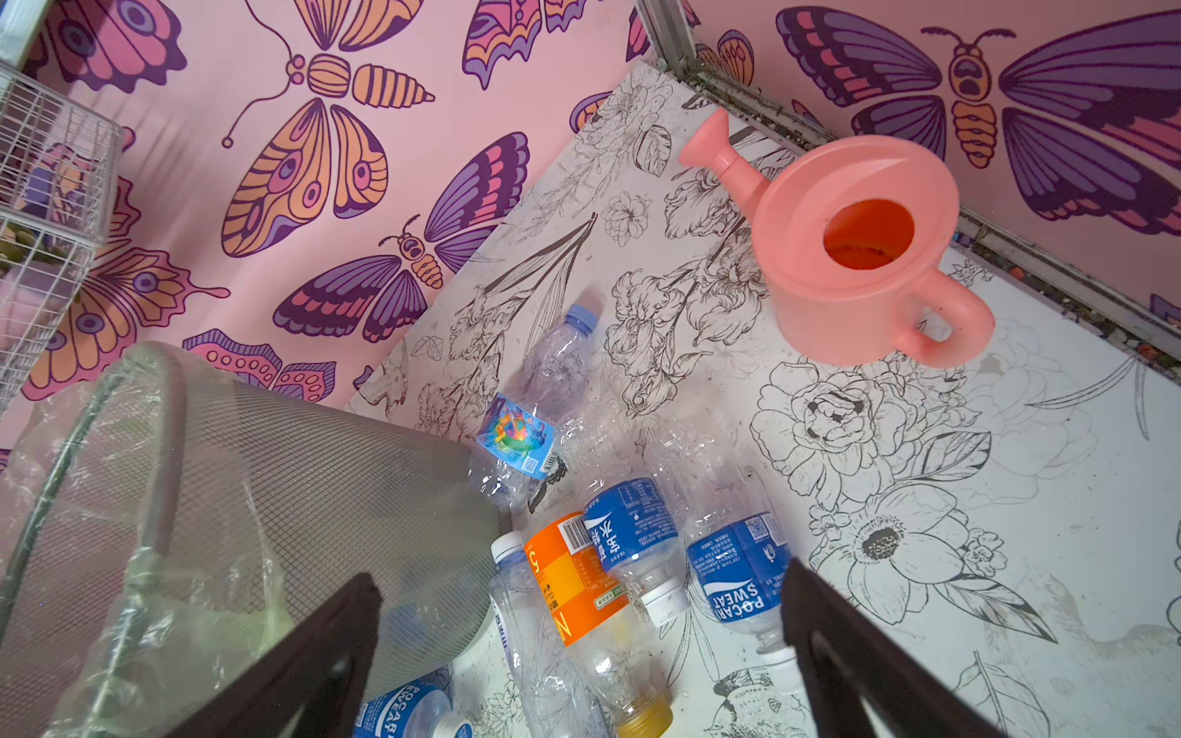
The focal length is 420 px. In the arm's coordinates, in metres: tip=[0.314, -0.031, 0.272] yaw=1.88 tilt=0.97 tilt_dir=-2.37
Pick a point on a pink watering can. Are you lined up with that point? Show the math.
Pink watering can: at (855, 219)
Where the gripper would land, going straight down: (763, 558)
Error right in the picture: about 0.082 m
Error up in the picture: about 0.167 m
Picture right, in the arm's axes = (cos(yaw), sin(yaw)) = (cos(1.88), sin(1.88)) = (-0.304, 0.953)
Picture up, in the arm's axes = (-sin(yaw), cos(yaw)) = (-0.953, -0.304)
Move = error right * picture right + error up * picture up = 0.082 * (-0.304, 0.953) + 0.167 * (-0.953, -0.304) = (-0.184, 0.027) m
New position = tip + move = (0.314, -0.031) + (-0.184, 0.027) = (0.130, -0.004) m
Length of the move = sqrt((-0.184)^2 + 0.027^2) = 0.186 m
Lined up (within 0.02 m)? 0.186 >= 0.02, so no
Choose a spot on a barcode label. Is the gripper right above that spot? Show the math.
Barcode label: at (572, 526)
Where the gripper would land, going straight down: (763, 558)
Error right in the picture: about -0.146 m
Error up in the picture: about 0.017 m
Picture right, in the arm's axes = (cos(yaw), sin(yaw)) = (cos(1.88), sin(1.88)) = (-0.304, 0.953)
Picture up, in the arm's axes = (-sin(yaw), cos(yaw)) = (-0.953, -0.304)
Move = error right * picture right + error up * picture up = -0.146 * (-0.304, 0.953) + 0.017 * (-0.953, -0.304) = (0.028, -0.144) m
New position = tip + move = (0.314, -0.031) + (0.028, -0.144) = (0.342, -0.175) m
Length of the move = sqrt(0.028^2 + (-0.144)^2) = 0.147 m
Lined up (within 0.02 m)? 0.147 >= 0.02, so no
